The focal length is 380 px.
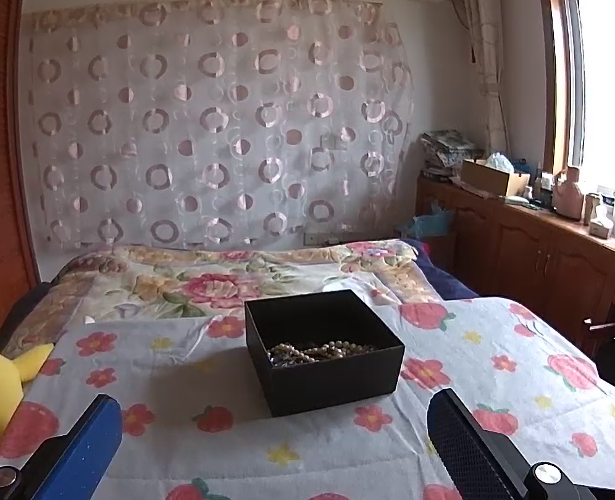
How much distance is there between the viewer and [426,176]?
2.342 m

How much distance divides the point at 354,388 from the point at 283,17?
2160mm

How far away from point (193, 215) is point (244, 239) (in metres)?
0.339

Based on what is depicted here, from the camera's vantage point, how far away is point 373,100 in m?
2.161

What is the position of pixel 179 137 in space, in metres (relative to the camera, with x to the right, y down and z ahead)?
(-0.695, -0.637, 1.973)

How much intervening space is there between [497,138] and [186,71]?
1.833 meters

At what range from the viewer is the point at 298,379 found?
30.7cm

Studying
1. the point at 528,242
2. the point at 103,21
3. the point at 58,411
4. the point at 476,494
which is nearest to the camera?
the point at 476,494

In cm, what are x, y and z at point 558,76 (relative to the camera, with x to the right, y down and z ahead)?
(139.6, -99.1, 160.5)

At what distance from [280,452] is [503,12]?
260.5 cm

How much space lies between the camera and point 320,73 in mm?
2051

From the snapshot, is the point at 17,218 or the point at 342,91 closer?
the point at 17,218

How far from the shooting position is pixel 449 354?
41.9 cm

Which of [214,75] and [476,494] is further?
[214,75]

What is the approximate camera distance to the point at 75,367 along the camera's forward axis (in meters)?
0.357

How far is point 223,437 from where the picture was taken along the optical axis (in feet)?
0.939

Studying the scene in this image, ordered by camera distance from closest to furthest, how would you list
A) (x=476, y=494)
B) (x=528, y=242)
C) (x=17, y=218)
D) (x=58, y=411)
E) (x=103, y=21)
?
(x=476, y=494) < (x=58, y=411) < (x=17, y=218) < (x=528, y=242) < (x=103, y=21)

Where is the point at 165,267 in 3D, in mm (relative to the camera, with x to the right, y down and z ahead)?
(-517, 59, 1323)

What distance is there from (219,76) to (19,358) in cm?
180.3

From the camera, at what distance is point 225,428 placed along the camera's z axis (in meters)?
0.299

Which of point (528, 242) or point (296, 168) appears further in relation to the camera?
point (296, 168)

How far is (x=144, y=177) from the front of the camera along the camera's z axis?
1.983 metres

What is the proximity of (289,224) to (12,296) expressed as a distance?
161.1 centimetres
